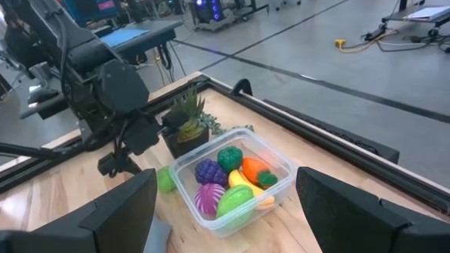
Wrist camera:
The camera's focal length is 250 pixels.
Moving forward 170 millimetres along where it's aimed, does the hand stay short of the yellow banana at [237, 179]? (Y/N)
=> Y
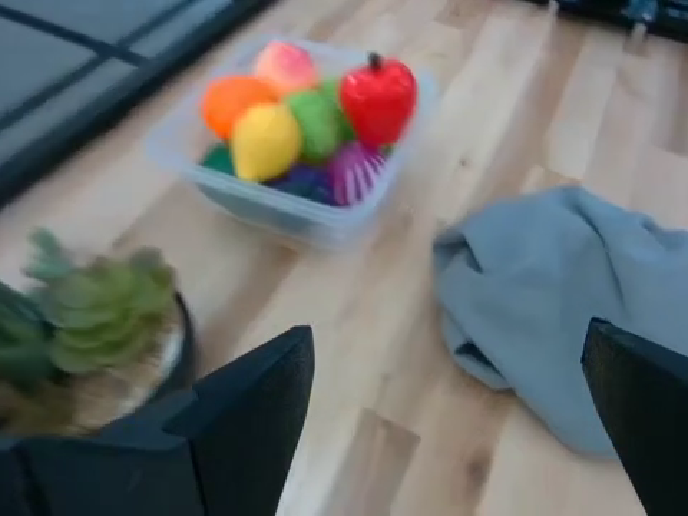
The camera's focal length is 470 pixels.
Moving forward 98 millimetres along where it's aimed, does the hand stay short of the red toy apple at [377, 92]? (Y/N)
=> Y
